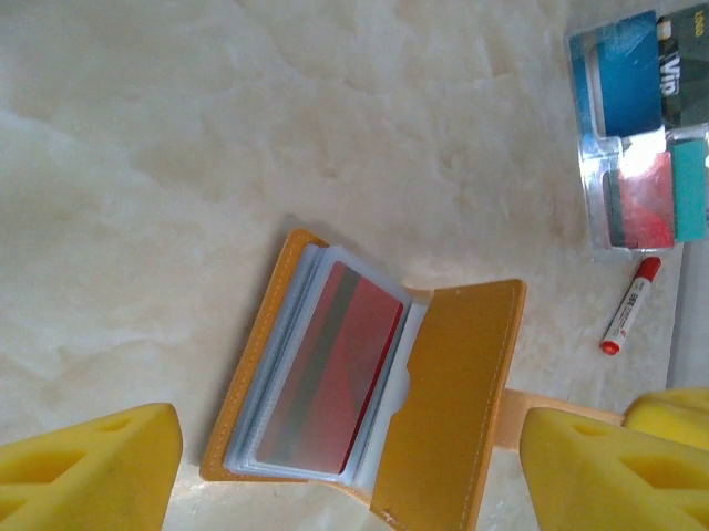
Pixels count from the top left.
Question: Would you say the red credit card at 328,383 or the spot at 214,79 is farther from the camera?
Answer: The red credit card at 328,383.

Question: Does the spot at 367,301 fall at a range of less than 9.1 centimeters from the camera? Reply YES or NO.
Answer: NO.

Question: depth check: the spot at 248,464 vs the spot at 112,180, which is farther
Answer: The spot at 248,464.

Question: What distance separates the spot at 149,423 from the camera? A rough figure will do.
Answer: Around 8 centimeters.

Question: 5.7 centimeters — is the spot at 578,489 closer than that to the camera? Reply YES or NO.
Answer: NO.

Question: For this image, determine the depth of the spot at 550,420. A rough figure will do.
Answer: Around 8 centimeters.

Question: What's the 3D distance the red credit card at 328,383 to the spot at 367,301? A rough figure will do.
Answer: Around 4 centimeters.

